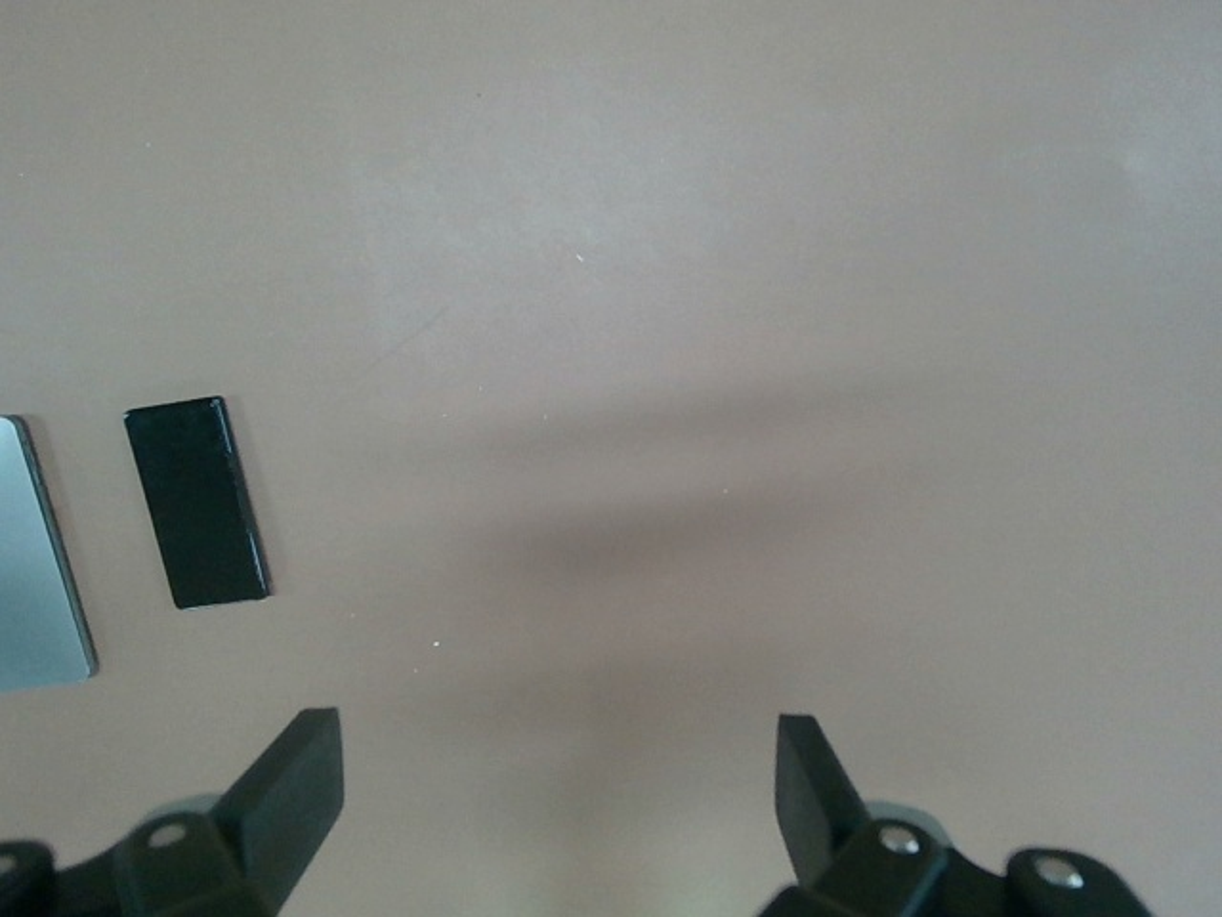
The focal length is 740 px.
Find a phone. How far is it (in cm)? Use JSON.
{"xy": [184, 447], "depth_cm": 54.6}
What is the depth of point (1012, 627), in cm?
58.6
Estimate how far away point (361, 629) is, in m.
0.580
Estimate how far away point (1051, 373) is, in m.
0.546
